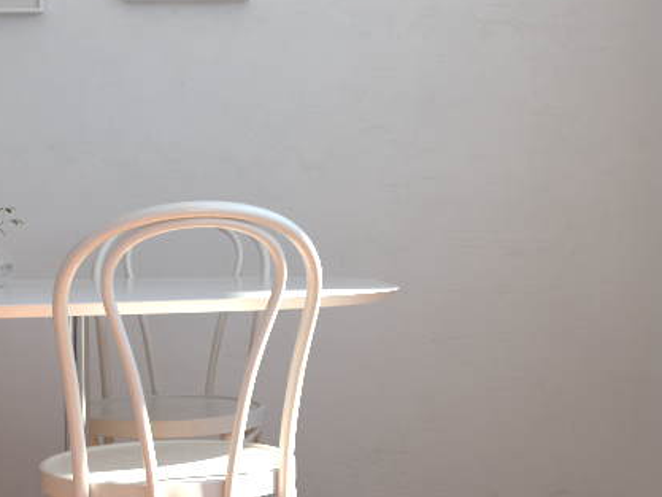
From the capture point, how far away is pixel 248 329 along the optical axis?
3519 millimetres

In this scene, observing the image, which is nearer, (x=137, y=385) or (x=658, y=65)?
(x=137, y=385)

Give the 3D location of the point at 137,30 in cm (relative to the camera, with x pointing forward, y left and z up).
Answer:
(347, 48, 54)

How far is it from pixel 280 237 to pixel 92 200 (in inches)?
18.7

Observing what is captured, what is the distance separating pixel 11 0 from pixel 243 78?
1.98 feet

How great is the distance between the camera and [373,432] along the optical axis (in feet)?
11.7

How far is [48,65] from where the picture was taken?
3.45 m

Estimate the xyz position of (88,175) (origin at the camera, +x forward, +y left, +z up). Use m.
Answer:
(3.46, 0.60, 0.18)

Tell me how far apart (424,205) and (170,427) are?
1.13 m

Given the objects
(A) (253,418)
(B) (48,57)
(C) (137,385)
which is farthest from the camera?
(B) (48,57)

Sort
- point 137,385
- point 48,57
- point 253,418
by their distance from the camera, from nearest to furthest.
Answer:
point 137,385, point 253,418, point 48,57

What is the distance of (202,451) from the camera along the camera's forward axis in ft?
7.70

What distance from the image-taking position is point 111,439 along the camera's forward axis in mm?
3025

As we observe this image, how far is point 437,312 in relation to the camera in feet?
11.7

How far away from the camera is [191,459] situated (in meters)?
2.27

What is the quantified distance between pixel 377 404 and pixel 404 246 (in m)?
0.40

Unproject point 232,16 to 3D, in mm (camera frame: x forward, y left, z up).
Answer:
(3498, 247, 582)

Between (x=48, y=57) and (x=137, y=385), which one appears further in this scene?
(x=48, y=57)

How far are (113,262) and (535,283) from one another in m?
1.85

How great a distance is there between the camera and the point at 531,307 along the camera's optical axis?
3605mm

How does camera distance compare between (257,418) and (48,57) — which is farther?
(48,57)

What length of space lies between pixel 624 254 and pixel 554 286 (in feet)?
0.65

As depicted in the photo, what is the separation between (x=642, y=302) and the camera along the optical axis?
11.9ft
